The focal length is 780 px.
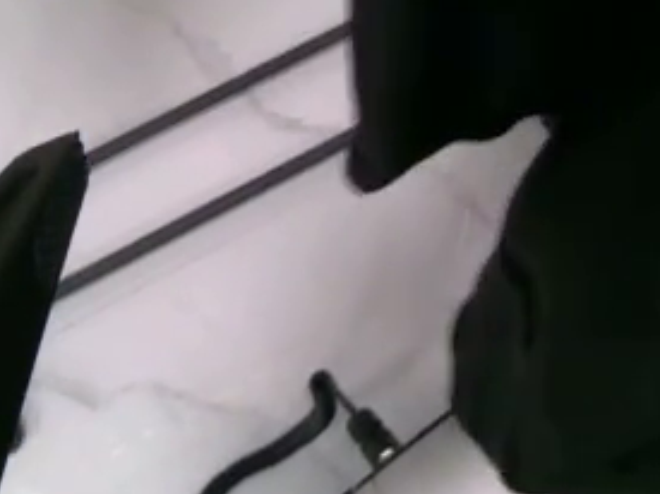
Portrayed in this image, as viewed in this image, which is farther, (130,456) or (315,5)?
(315,5)

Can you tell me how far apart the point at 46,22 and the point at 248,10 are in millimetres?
277

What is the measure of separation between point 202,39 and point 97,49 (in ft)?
0.466

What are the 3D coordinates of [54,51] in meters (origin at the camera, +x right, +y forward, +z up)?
(-0.371, 1.015, 0.261)

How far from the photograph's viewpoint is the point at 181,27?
3.327ft

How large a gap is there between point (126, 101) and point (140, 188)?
5.03 inches

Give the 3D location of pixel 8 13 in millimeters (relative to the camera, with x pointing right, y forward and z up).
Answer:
(-445, 1039, 322)

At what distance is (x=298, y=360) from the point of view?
0.857m

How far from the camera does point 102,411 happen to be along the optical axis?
2.818ft

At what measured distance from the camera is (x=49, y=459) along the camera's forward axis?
84.5cm

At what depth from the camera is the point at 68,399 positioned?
0.866 meters

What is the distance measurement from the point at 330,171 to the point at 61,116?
0.359 m

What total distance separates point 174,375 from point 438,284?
0.305m

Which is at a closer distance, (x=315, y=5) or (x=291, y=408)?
(x=291, y=408)

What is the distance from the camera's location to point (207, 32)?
3.310ft

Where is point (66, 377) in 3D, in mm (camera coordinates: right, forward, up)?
(-295, 873, -144)

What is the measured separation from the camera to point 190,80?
3.237 feet

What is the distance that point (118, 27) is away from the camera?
40.15 inches

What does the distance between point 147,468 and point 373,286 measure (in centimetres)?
30.6

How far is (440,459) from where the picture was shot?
1.821ft
